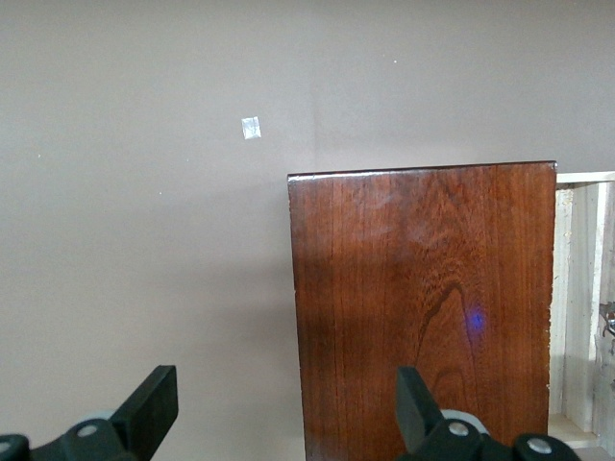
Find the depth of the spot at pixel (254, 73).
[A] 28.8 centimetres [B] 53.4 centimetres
[B] 53.4 centimetres
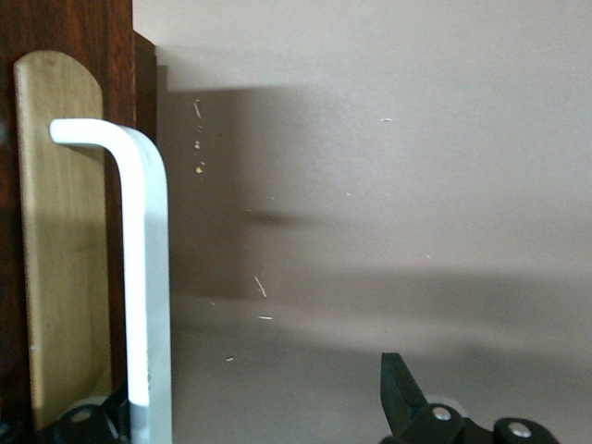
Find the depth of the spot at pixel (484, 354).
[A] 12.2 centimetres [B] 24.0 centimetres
[B] 24.0 centimetres
